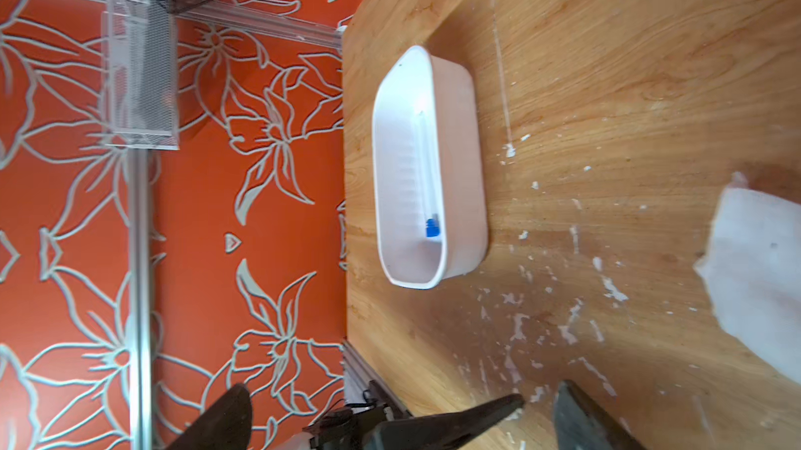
[request] How far does the white tissue sit to either side of the jaws?
[reply] 18.3 centimeters right
[request] Tell me whether the jaws would still fall short of the white tissue once pushed 3.8 centimeters along their axis. Yes or no?
[reply] Yes
